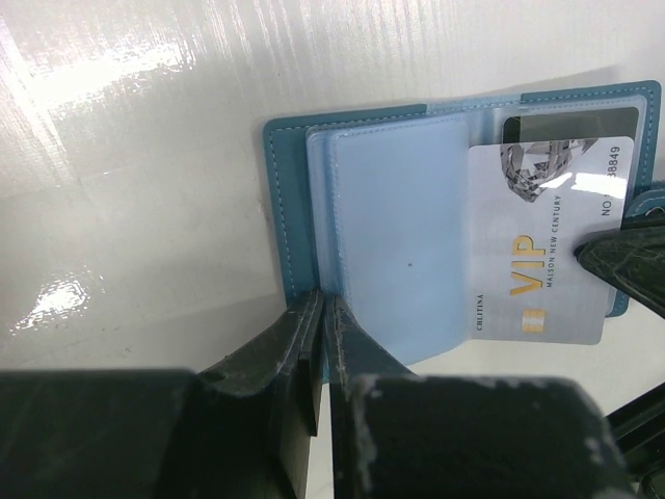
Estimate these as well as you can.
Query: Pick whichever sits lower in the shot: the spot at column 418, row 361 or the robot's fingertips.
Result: the spot at column 418, row 361
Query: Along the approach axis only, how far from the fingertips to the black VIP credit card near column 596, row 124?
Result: about 2 inches
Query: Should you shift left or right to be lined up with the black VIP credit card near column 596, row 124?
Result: right
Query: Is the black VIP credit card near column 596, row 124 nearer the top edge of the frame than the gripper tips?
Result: yes
